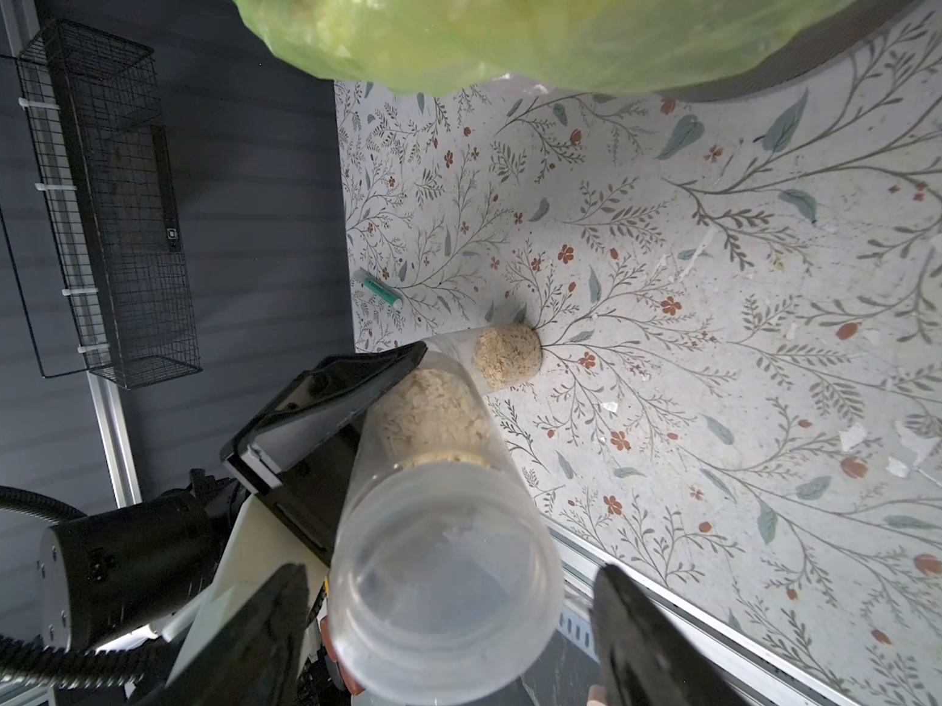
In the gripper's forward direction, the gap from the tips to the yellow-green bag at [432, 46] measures 5.4cm.
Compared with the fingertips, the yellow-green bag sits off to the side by 0.6cm left.
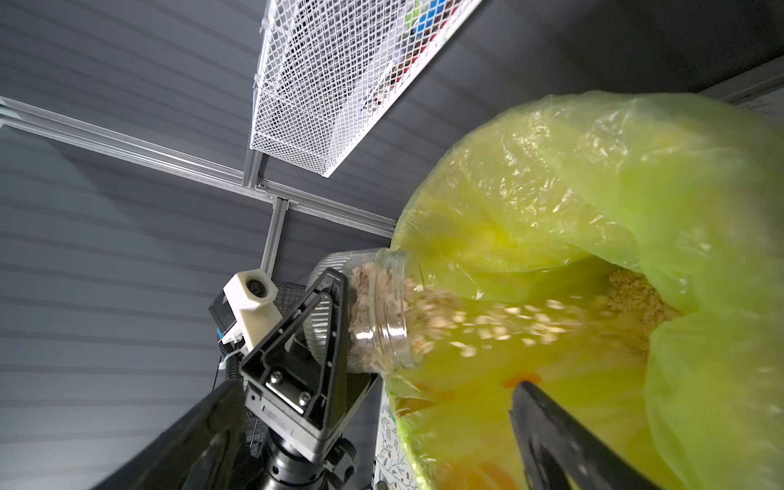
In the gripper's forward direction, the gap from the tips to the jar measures 7.4cm.
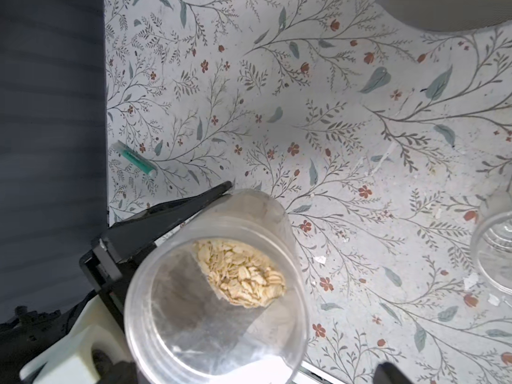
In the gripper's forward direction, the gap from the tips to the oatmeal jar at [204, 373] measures 1.5cm.
